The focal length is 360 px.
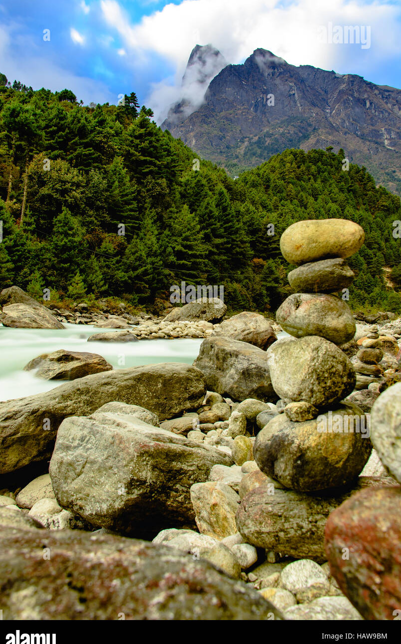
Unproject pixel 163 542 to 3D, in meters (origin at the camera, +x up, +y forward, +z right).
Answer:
(-2.51, 4.10, -0.43)

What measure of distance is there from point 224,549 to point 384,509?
2.04 m

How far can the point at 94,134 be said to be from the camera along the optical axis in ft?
129

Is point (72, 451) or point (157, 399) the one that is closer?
point (72, 451)

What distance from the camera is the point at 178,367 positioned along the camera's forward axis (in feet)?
31.3

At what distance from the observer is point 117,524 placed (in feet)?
15.5

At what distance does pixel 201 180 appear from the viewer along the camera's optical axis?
48669 mm

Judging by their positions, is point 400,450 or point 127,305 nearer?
point 400,450

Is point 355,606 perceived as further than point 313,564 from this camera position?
No

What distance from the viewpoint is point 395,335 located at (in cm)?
2380

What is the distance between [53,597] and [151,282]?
35.7m

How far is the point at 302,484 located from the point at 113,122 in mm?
57633

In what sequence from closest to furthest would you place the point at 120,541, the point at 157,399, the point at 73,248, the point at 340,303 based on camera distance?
1. the point at 120,541
2. the point at 340,303
3. the point at 157,399
4. the point at 73,248

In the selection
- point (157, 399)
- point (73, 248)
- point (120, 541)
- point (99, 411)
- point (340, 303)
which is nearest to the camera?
point (120, 541)

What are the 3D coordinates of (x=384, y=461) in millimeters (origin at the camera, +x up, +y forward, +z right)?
(-937, 2437, 1244)

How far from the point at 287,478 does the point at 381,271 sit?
8642 centimetres

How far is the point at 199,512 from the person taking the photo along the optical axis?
4.63 metres

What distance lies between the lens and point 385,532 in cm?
214

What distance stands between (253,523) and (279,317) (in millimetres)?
2426

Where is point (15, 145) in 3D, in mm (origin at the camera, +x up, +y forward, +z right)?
(18109, 36212, -19017)

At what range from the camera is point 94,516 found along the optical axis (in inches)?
188

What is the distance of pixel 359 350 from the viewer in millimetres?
14730

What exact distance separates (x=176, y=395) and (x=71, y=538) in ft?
23.1
